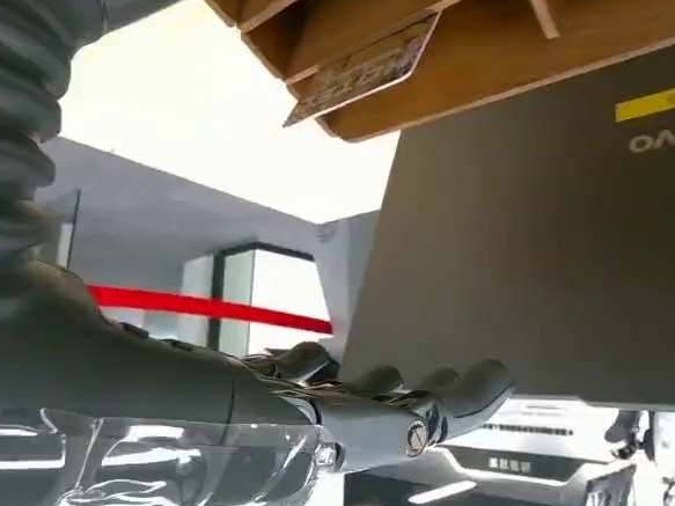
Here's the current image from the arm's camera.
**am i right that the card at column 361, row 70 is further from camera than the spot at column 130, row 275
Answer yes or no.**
No

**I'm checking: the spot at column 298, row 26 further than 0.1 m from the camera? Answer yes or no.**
Yes

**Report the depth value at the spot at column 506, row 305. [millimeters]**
Roughly 207 mm

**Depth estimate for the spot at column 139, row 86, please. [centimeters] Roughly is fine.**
Roughly 41 cm

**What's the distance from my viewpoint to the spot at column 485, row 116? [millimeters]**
Roughly 264 mm

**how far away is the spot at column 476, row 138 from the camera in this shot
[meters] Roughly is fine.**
Roughly 0.26 m

